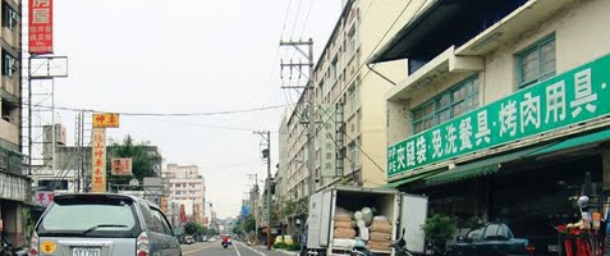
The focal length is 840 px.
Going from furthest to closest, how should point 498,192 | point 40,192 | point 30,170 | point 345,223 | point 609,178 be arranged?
1. point 40,192
2. point 30,170
3. point 498,192
4. point 345,223
5. point 609,178

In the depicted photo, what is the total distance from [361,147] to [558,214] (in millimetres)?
27723

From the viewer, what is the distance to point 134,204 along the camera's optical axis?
466 inches

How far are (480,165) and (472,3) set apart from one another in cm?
732

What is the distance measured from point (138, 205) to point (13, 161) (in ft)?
117

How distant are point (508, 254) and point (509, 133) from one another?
301cm

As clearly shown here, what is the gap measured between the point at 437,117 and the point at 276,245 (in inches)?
1440

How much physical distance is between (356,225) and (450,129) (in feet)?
17.8

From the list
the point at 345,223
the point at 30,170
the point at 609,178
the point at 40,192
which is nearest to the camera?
the point at 609,178

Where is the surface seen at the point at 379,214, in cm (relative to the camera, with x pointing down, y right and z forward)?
(236, 199, 2380)

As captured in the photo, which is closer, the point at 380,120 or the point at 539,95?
the point at 539,95

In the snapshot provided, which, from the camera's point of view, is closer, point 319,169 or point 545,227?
point 545,227

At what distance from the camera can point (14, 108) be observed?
1841 inches

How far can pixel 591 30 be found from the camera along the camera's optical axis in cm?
2011

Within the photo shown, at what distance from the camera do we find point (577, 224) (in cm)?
1841

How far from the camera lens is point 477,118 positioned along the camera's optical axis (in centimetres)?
2459

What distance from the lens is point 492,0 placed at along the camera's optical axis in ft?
89.5

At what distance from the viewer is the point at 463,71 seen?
90.8 feet

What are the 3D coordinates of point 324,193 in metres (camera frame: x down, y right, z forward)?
(1.85, 0.50, 24.14)

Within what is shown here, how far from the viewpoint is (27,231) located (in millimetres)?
51660

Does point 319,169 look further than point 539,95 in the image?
Yes

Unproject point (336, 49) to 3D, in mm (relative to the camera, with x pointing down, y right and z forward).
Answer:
(-6039, 2362, 64776)

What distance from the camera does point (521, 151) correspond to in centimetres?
2176
